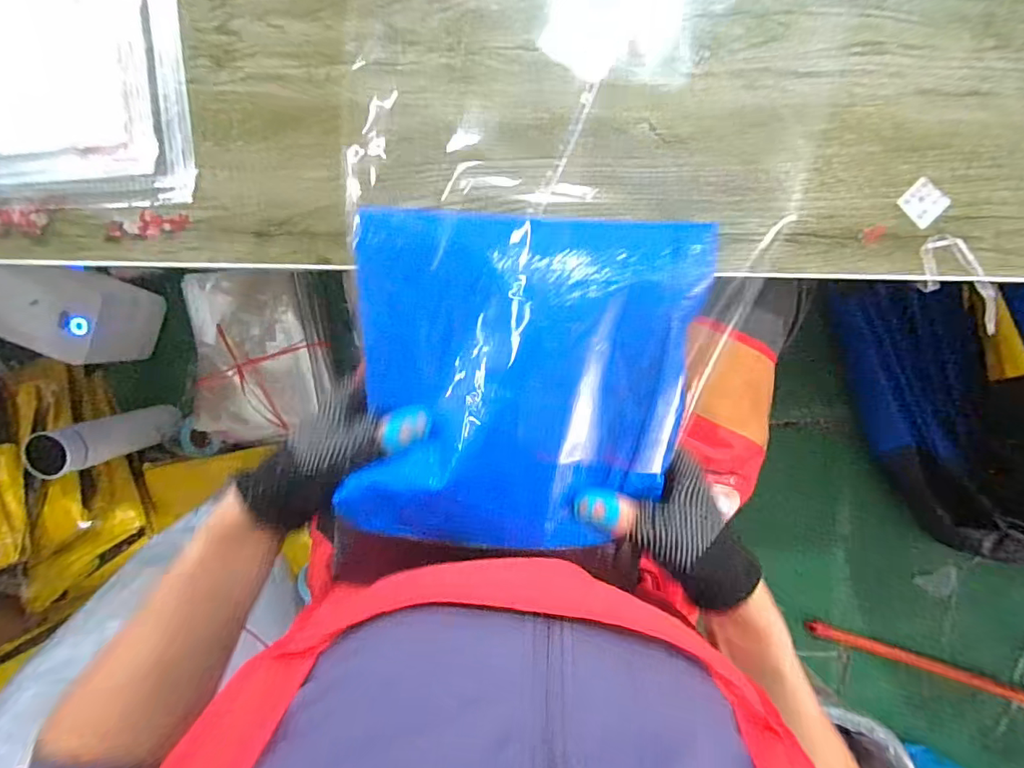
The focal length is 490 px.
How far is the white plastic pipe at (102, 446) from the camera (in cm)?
72.5
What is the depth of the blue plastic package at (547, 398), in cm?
28.5
